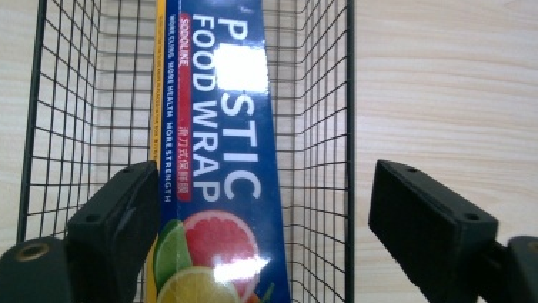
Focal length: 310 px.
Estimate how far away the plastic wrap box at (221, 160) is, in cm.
12.5
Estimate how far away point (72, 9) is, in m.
0.212
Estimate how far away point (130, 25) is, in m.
0.217
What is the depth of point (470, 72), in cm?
24.7
